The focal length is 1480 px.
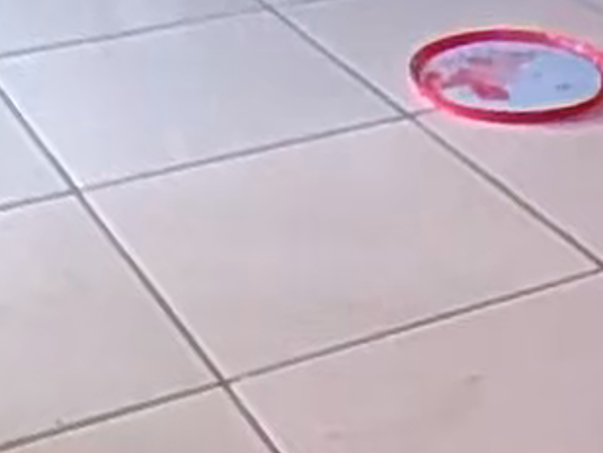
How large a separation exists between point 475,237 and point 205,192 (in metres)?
0.239

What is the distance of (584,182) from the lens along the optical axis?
125.0 cm

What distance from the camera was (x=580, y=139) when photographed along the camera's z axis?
133.5 cm

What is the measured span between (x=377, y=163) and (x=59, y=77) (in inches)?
15.79

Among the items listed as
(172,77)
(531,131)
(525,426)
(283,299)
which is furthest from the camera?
(172,77)

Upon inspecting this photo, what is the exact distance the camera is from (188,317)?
105.0 cm

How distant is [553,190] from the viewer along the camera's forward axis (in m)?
1.231

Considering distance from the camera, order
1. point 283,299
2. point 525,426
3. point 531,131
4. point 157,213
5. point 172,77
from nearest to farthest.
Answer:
point 525,426 → point 283,299 → point 157,213 → point 531,131 → point 172,77

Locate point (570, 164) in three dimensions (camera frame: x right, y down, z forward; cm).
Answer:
(23.6, -5.4, 128.3)

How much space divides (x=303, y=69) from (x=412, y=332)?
22.39 inches

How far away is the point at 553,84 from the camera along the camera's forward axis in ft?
4.684

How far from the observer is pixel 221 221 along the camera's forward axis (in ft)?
3.945

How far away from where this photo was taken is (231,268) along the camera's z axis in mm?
1115

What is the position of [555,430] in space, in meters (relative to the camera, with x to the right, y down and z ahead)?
(0.161, 0.130, 0.931)

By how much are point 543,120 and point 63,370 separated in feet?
1.885

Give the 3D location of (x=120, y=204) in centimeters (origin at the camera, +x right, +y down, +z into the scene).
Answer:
(-14.7, -1.8, 122.5)

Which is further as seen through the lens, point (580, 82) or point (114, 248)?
point (580, 82)

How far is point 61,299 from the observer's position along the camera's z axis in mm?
1058

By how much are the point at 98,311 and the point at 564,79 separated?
0.591 m

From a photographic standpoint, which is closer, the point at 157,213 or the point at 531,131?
the point at 157,213

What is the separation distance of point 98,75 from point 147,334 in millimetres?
572

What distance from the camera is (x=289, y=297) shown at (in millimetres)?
1068

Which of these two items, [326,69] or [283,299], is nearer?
[283,299]
